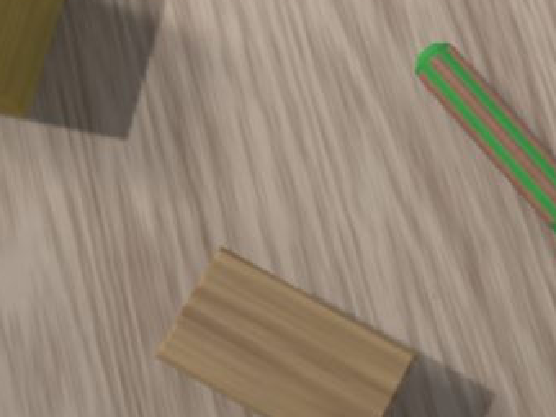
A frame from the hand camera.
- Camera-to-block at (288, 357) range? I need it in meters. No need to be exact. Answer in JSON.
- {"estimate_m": 0.19}
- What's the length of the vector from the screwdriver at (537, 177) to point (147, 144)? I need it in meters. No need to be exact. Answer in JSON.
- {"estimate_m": 0.13}
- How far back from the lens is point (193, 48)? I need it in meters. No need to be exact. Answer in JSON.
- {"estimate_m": 0.26}
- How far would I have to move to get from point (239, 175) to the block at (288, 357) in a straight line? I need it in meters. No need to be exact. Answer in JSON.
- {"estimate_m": 0.08}
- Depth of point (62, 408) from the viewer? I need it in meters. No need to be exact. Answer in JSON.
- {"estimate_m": 0.22}
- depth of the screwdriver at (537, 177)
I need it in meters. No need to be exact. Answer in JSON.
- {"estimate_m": 0.22}
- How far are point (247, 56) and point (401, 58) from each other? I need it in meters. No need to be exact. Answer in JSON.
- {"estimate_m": 0.05}
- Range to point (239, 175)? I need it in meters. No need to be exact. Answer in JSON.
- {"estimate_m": 0.24}
